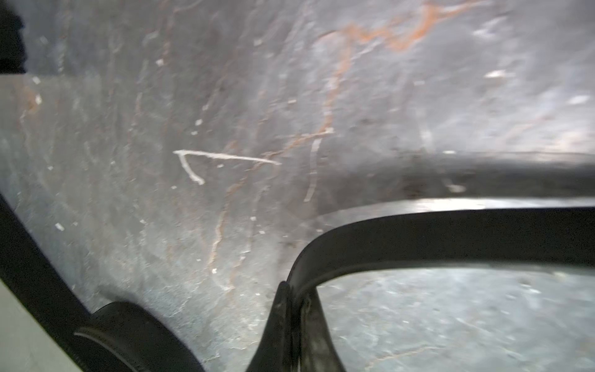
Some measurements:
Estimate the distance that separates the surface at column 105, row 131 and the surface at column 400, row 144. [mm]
184 millimeters or so.
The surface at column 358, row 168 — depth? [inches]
Somewhere near 3.8 inches.
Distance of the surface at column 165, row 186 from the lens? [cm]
Depth: 14.2 centimeters.
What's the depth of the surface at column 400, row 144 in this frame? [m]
It's about 0.088 meters away.
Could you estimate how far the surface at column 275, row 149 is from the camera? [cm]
Estimated at 10.7 centimeters.
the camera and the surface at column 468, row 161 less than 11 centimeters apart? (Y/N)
Y
